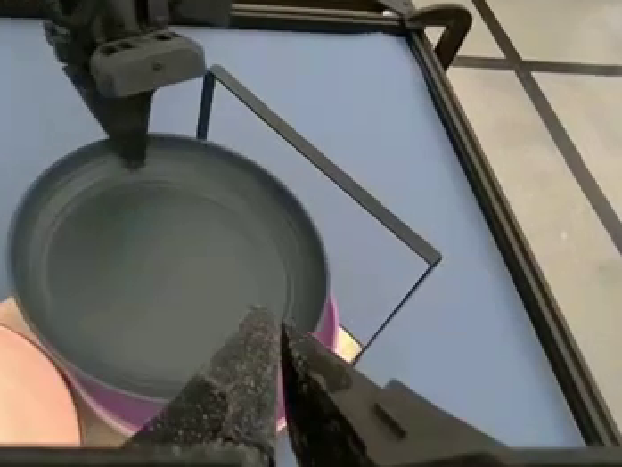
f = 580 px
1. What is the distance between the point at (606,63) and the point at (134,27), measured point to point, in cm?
265.8 cm
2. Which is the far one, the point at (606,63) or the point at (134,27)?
the point at (606,63)
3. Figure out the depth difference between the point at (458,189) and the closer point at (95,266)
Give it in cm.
27.5 cm
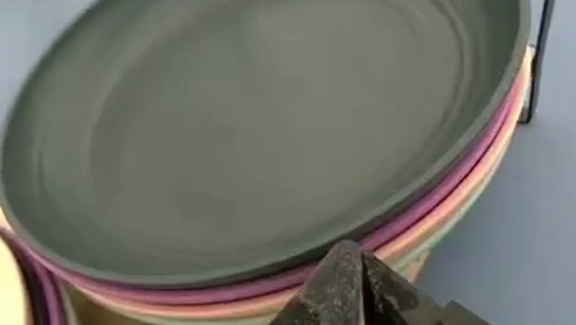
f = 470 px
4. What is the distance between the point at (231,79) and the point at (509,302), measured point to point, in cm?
14.8 cm
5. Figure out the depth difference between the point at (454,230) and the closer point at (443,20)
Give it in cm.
3.1 cm
